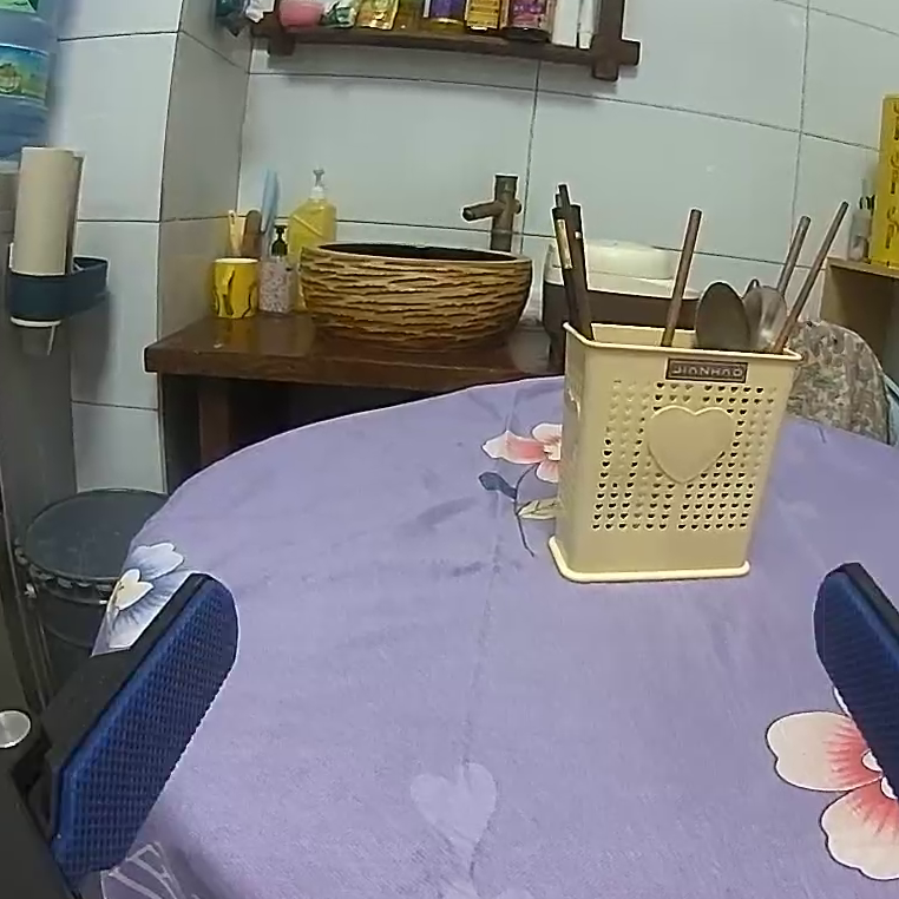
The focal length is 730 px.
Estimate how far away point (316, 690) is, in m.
0.310
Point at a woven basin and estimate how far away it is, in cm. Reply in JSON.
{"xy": [389, 293], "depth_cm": 102.4}
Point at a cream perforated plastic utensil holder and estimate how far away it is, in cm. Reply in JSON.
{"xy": [671, 435], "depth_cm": 42.9}
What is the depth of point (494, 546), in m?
0.480
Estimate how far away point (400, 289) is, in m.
1.022
